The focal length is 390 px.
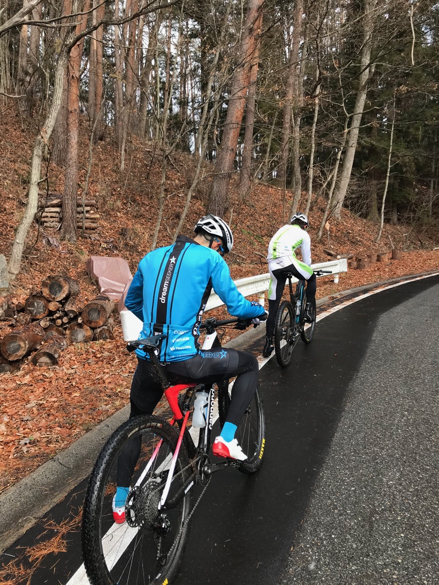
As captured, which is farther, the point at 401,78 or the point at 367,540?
the point at 401,78

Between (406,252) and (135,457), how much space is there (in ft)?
79.0

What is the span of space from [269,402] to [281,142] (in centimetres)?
1871

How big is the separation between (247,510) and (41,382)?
3679 millimetres

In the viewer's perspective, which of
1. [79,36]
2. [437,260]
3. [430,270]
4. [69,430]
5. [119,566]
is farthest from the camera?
[437,260]

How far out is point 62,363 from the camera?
5.93 m

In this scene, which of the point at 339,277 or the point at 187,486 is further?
the point at 339,277

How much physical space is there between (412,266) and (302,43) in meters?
11.6

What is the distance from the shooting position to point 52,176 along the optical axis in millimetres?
13945

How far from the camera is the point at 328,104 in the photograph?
25094 mm

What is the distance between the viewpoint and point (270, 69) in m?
12.4

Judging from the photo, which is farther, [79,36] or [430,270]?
[430,270]

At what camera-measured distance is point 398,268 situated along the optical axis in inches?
659

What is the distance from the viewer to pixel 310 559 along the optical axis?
2.41m

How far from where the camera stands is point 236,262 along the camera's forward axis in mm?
15000

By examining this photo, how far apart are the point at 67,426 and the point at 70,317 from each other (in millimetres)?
3138

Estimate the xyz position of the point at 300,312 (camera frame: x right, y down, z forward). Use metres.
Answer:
(1.35, 0.33, 6.51)

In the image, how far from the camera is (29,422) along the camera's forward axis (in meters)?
4.38

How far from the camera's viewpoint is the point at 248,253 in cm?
1620

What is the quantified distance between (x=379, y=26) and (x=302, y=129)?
15.5ft

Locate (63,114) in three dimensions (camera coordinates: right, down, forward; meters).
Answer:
(-5.79, -6.60, 14.41)

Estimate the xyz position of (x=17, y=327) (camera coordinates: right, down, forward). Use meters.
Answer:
(-3.37, 0.58, 6.48)

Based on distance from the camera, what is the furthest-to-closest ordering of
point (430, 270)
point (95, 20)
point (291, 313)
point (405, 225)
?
point (405, 225), point (430, 270), point (95, 20), point (291, 313)
